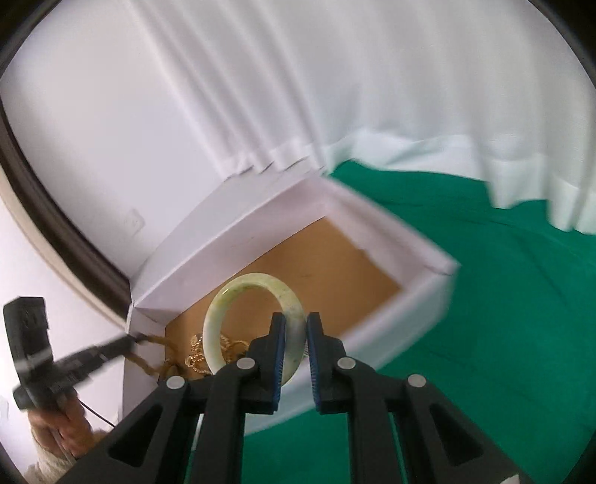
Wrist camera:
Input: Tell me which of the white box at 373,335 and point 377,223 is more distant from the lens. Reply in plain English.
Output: Of the pair the white box at 373,335 and point 377,223, the one farther out is point 377,223.
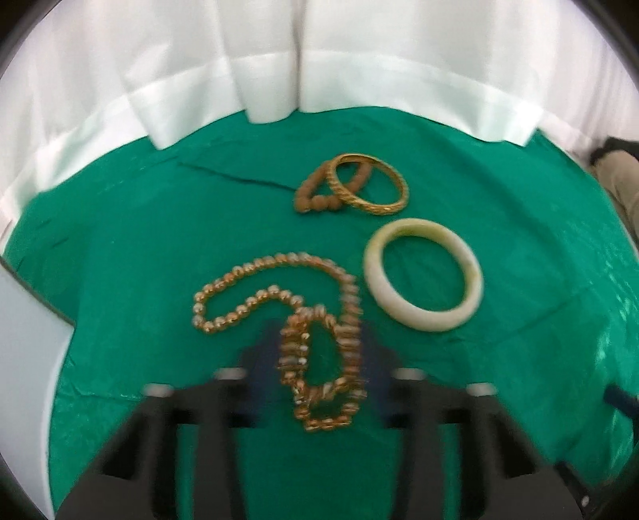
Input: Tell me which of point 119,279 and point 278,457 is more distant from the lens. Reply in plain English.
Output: Of the pair point 119,279 and point 278,457, the one farther out is point 119,279.
